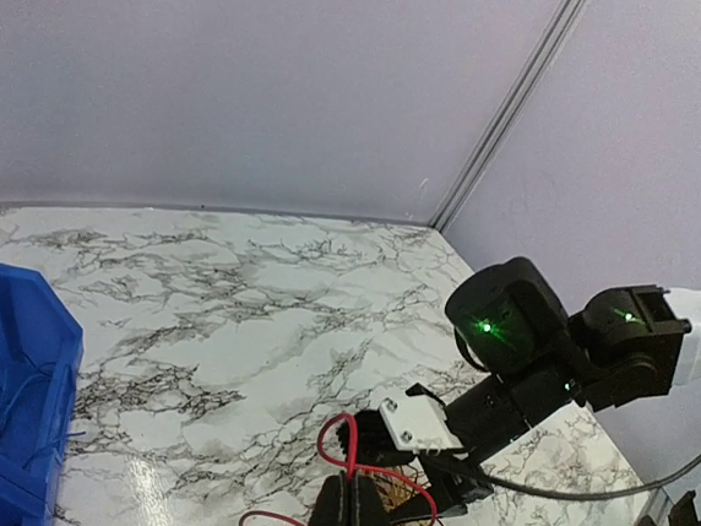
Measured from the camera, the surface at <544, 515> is 15.7 inches away.
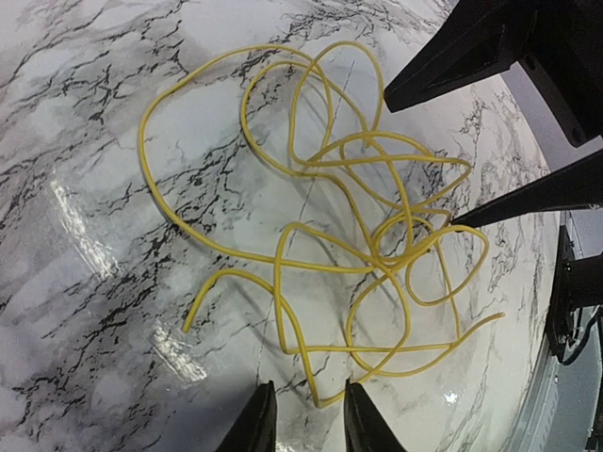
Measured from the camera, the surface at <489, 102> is 11.3 inches away.
